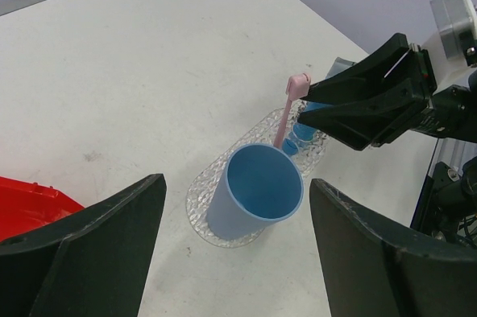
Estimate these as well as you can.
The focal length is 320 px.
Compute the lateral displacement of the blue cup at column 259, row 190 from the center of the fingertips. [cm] Right: 2.0cm
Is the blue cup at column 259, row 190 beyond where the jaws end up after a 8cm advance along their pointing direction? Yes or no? Yes
